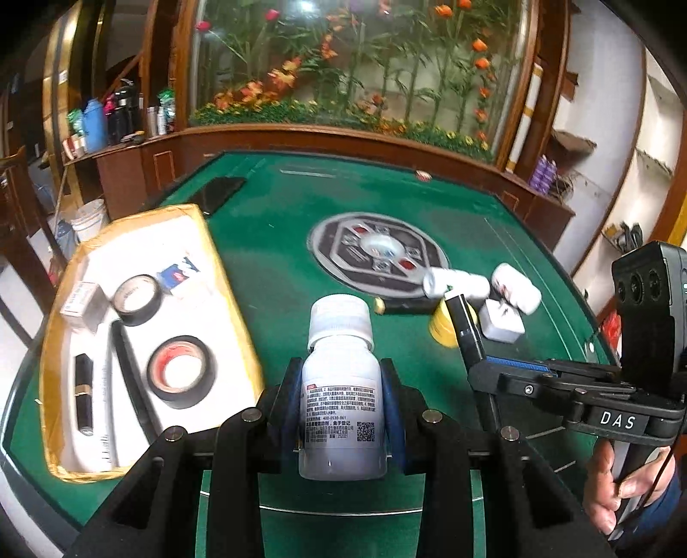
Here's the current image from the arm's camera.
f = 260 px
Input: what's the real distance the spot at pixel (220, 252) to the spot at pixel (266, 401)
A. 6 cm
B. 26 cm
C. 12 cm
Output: B.
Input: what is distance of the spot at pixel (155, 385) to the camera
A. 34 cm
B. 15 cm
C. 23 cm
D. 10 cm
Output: B.
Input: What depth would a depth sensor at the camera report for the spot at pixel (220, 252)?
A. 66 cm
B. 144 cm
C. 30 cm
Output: C.
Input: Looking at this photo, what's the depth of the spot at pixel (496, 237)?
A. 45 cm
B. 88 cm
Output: A.
